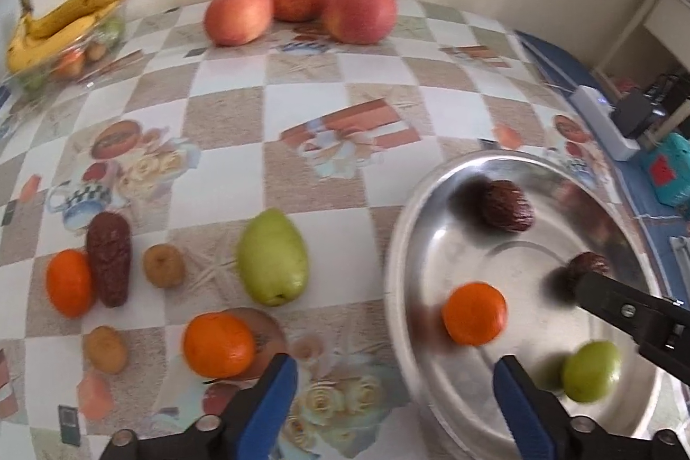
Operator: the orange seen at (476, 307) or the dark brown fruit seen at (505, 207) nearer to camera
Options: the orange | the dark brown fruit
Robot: the orange
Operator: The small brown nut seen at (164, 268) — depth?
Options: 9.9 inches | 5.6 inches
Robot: 5.6 inches
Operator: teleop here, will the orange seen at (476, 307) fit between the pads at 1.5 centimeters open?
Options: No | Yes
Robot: No
